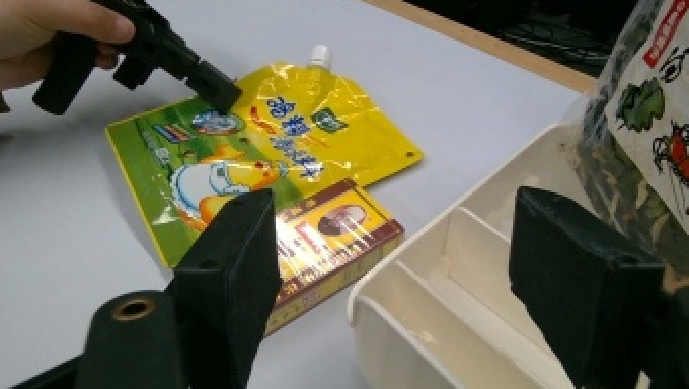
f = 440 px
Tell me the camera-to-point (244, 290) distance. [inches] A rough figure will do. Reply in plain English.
Point (244, 290) has a depth from the camera of 3 in.

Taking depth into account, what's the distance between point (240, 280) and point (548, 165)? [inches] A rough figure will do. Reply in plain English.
From point (240, 280) to point (548, 165) it is 11 in.

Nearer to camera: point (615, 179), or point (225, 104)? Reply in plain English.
Checking point (615, 179) against point (225, 104), the one with less depth is point (615, 179).

